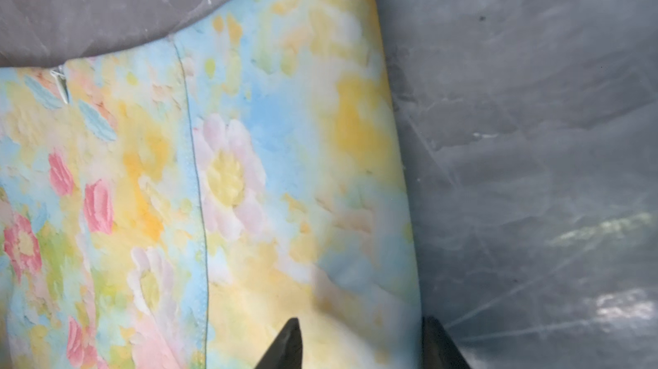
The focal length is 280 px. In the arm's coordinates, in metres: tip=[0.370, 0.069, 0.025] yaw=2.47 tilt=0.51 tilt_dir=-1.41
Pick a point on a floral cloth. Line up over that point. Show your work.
Floral cloth: pixel (190, 199)
Where the gripper would land: (364, 334)
Offset right in the picture ≈ -0.084 m
Offset up in the picture ≈ 0.037 m
Picture right, in the arm's axes = (cos(yaw), sin(yaw)) = (cos(2.47), sin(2.47)) = (-0.783, 0.622)
Picture up, in the arm's axes = (-sin(yaw), cos(yaw)) = (-0.622, -0.783)
Move = offset right × picture right + offset up × picture up = -0.084 × (-0.783, 0.622) + 0.037 × (-0.622, -0.783) = (0.043, -0.081) m
New position = tip + move = (0.370, 0.069) + (0.043, -0.081) = (0.413, -0.012) m
Length of the move = √(0.043² + (-0.081)²) = 0.092 m
Lined up before the move (within 0.02 m)? 0.092 ≥ 0.02, so no
